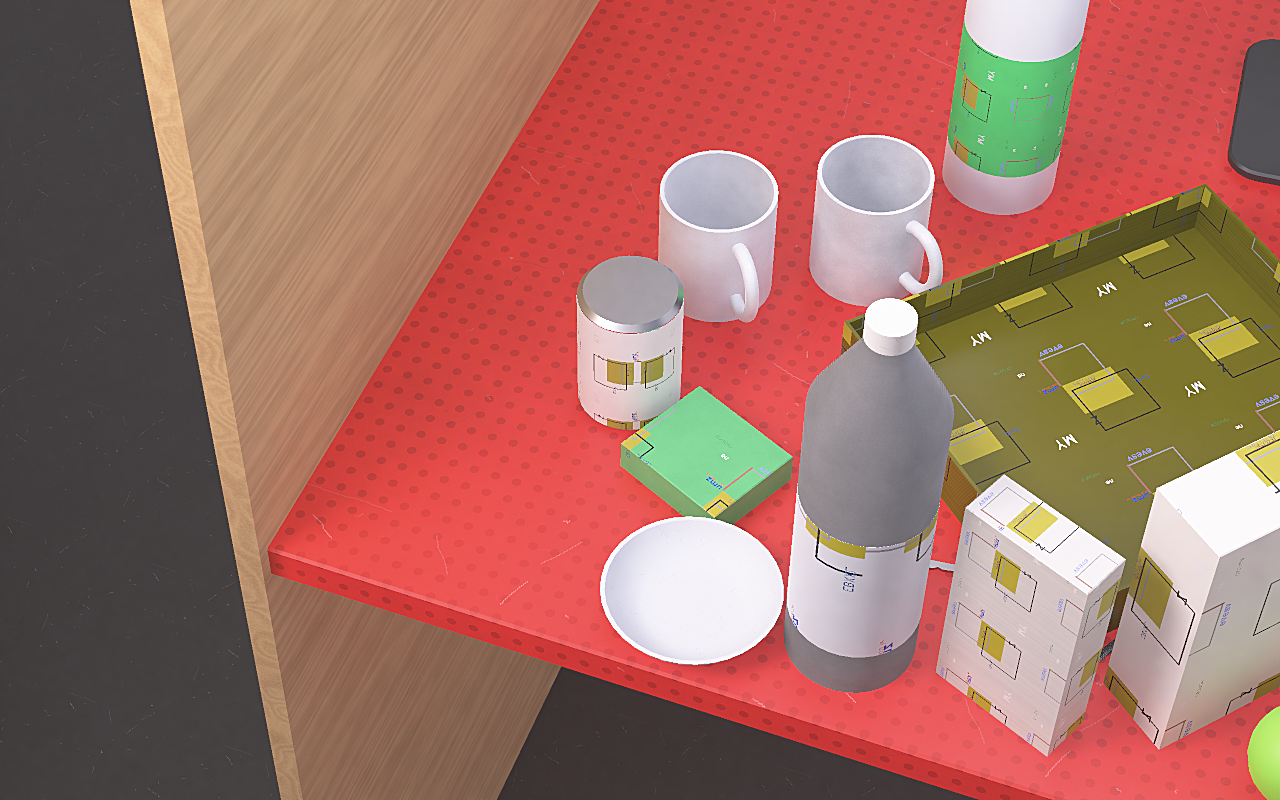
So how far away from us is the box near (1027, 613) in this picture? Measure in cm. 146 cm
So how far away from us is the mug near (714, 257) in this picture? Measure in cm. 173 cm
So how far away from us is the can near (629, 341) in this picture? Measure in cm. 164 cm
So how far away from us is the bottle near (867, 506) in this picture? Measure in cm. 142 cm
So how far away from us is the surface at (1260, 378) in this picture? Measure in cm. 175 cm
